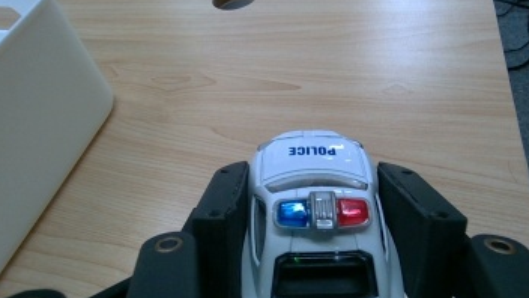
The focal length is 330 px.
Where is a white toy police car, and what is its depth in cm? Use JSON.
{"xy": [323, 297], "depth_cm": 7.6}
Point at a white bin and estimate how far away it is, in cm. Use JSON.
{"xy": [38, 91], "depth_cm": 19.3}
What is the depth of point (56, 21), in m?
0.20
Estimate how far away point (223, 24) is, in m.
0.32
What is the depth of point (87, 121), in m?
0.24
